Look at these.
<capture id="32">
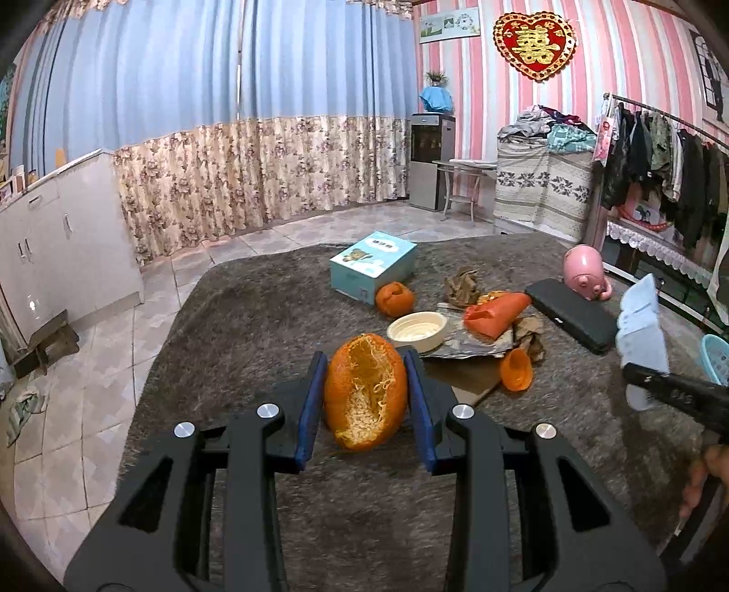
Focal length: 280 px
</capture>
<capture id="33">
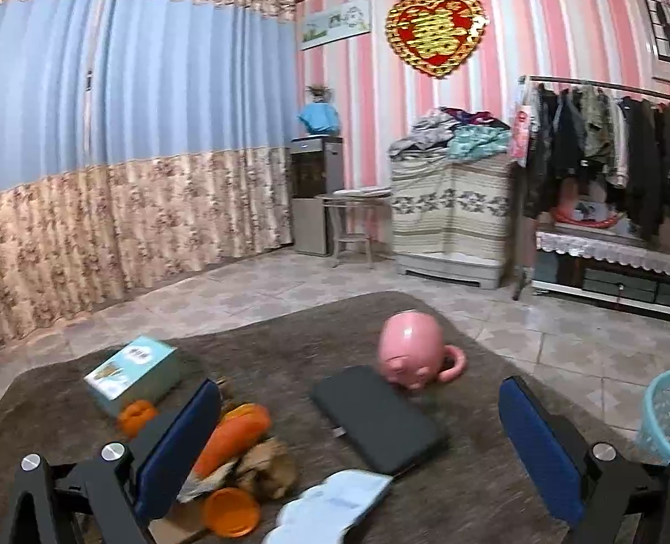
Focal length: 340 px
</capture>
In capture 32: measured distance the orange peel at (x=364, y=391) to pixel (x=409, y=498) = 125mm.
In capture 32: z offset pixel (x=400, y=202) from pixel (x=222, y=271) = 2612mm.
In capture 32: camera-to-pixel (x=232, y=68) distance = 1484mm.
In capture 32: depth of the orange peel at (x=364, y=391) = 97mm.
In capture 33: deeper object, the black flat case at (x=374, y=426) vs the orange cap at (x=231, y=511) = The black flat case.
